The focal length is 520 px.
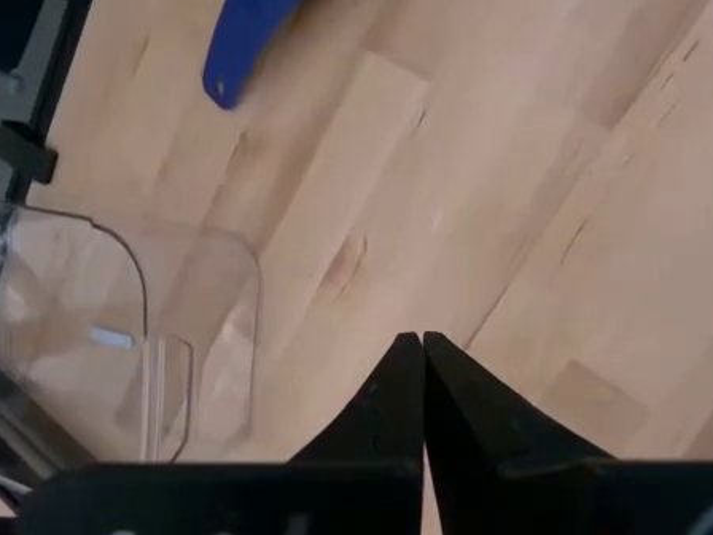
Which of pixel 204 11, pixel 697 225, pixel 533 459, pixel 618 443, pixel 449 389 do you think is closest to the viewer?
pixel 533 459

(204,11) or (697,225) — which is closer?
(697,225)

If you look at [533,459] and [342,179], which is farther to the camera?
[342,179]

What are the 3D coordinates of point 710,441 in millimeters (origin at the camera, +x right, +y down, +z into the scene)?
(172, 85, 243)

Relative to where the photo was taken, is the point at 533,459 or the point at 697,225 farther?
the point at 697,225

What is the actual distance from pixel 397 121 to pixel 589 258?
0.124 m

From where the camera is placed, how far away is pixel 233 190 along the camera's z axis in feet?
1.073

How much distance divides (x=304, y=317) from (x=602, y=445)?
18.0 cm

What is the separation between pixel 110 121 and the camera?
0.359 metres

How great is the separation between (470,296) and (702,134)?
134 millimetres

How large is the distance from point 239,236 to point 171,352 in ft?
0.332

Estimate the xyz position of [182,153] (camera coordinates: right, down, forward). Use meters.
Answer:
(-0.114, -0.074, 0.339)

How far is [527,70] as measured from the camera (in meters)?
0.254

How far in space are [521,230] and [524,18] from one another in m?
0.106

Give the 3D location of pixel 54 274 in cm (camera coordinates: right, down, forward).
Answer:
(-22.9, 0.5, 39.7)

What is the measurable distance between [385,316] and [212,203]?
0.442 ft

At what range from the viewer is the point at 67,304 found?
15.58 inches

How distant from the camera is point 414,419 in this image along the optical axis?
0.222 feet

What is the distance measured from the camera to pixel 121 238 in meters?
0.367

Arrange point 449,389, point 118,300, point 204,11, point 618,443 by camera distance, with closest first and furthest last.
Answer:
point 449,389 → point 618,443 → point 204,11 → point 118,300

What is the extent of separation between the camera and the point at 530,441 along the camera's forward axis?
0.061m

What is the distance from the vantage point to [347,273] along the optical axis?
0.997 ft

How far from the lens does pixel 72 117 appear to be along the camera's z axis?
1.220ft
